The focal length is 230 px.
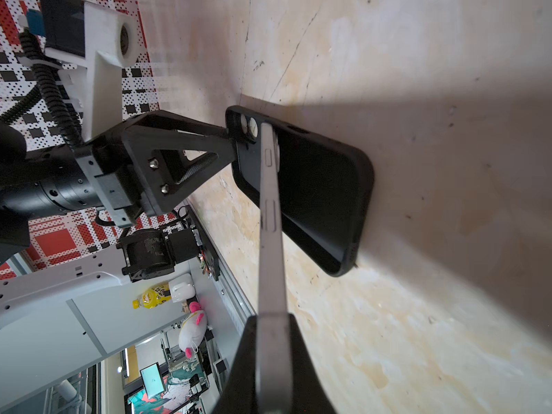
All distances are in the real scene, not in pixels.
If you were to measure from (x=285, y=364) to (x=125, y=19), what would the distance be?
8.46 inches

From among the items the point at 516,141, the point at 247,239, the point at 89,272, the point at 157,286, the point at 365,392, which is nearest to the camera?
the point at 516,141

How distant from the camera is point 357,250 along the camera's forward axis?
0.128 meters

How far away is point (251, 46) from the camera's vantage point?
163 mm

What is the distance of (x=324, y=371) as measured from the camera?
7.85 inches

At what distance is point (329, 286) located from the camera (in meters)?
0.161

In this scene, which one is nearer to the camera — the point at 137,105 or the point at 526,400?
the point at 526,400

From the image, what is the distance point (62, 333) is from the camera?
817 millimetres

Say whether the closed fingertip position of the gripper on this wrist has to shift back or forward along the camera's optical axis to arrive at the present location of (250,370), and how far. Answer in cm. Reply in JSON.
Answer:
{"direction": "back", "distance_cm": 2.9}

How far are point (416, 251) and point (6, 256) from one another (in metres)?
0.329

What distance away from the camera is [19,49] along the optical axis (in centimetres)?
45.7

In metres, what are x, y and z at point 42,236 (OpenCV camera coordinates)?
(-0.645, 0.075, 0.627)

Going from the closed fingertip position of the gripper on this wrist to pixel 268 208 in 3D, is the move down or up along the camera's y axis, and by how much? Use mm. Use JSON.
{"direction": "up", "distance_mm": 48}

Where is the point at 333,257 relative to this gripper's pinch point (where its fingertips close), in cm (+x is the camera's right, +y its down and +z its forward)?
(3.7, -2.1, 4.2)

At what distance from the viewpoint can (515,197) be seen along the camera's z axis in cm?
7.0

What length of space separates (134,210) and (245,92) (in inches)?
5.02

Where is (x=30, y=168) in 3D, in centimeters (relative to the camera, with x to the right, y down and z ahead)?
(-19.3, -2.8, 17.8)

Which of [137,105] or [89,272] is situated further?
[137,105]

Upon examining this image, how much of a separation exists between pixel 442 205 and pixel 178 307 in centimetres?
112.2

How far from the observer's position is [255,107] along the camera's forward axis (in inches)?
7.09

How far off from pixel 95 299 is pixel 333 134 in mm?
1030

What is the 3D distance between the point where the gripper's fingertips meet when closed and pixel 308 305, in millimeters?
107

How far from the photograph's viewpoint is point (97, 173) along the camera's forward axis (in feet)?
0.526

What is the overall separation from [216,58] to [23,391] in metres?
1.288

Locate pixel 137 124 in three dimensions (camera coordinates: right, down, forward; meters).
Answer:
(-0.113, -0.064, 0.186)

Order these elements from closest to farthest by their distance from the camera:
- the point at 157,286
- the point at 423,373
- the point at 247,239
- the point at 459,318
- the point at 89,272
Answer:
the point at 459,318 < the point at 423,373 < the point at 247,239 < the point at 89,272 < the point at 157,286

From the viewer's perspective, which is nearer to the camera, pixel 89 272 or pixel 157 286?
pixel 89 272
